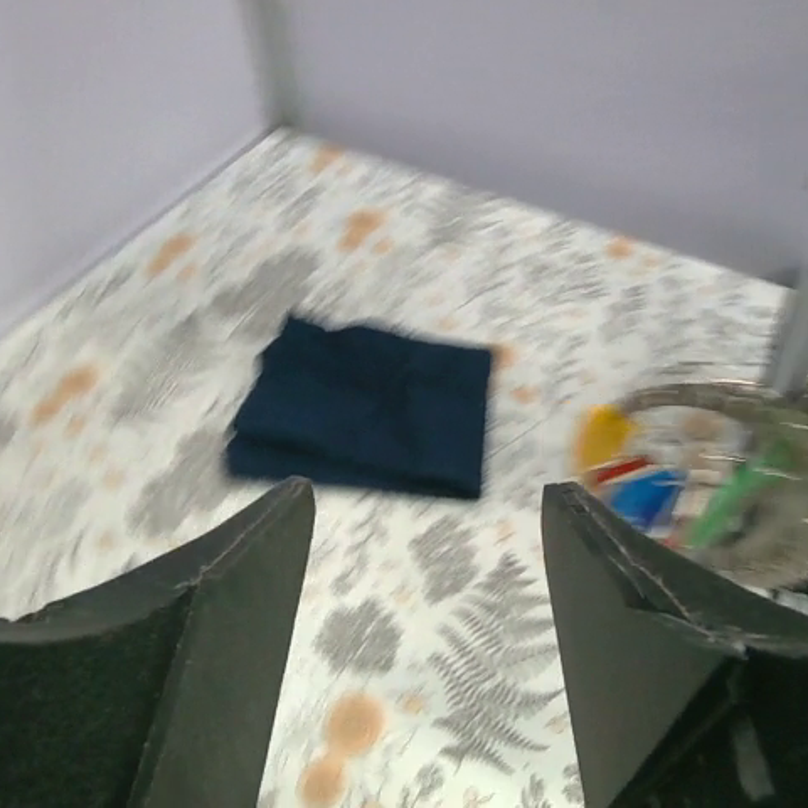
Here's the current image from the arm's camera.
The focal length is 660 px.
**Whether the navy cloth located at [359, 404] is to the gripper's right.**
no

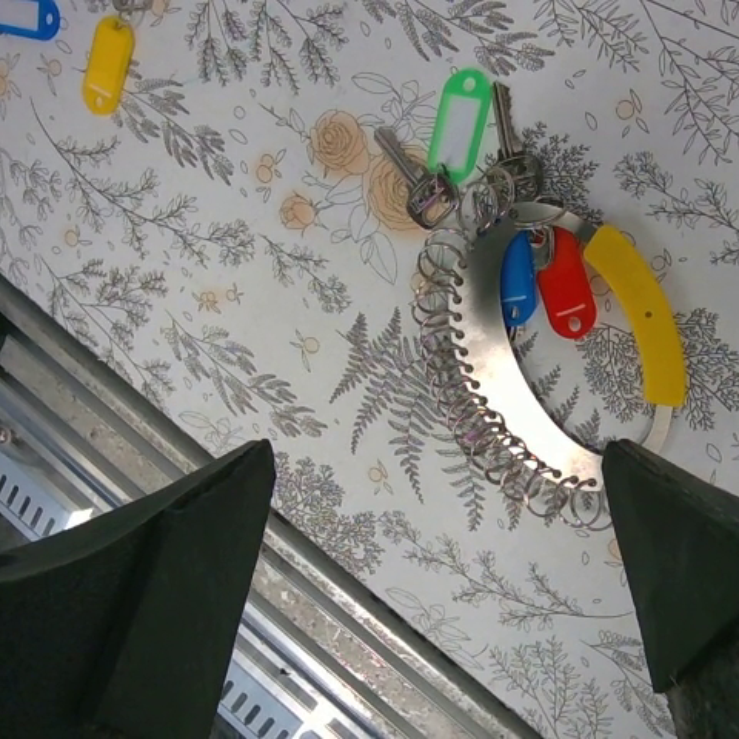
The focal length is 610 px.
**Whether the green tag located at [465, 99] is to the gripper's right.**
yes

